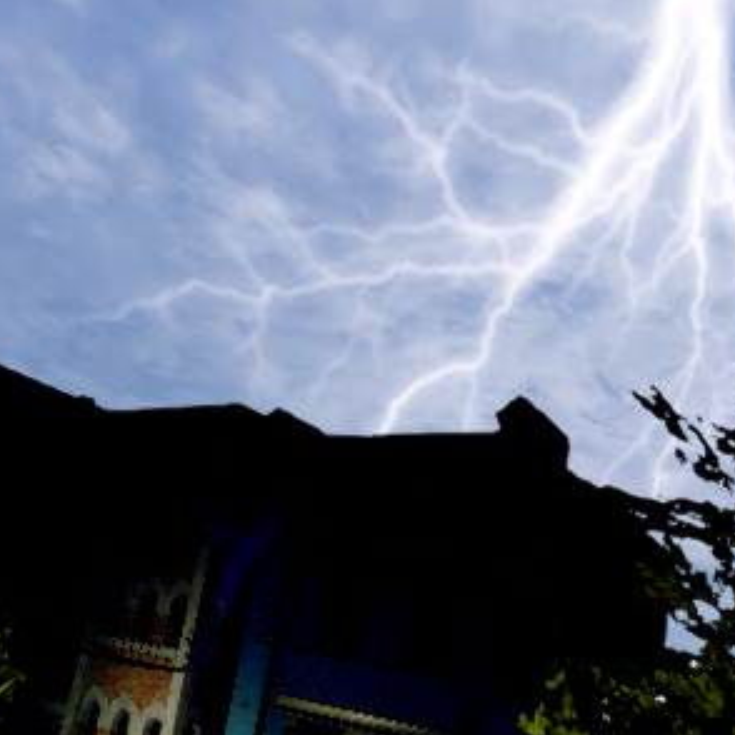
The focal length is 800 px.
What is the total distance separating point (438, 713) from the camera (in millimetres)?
12024

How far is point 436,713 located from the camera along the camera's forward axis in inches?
474

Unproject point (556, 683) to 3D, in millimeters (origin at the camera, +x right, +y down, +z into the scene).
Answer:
(1796, 3038, 7492)

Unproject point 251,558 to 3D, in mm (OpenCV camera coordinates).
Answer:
(-2593, 4181, 17066)

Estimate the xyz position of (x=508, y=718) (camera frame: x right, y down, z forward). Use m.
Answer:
(2.02, 5.08, 11.19)

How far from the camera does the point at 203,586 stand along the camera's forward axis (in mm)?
15619

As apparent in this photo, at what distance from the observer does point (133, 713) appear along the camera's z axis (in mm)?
15498

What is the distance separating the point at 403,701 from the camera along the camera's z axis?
12.4m

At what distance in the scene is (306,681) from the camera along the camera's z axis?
13.5m

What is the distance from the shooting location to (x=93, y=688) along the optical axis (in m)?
16.3

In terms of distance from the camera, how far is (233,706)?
45.3ft

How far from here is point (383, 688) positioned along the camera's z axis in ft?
41.6
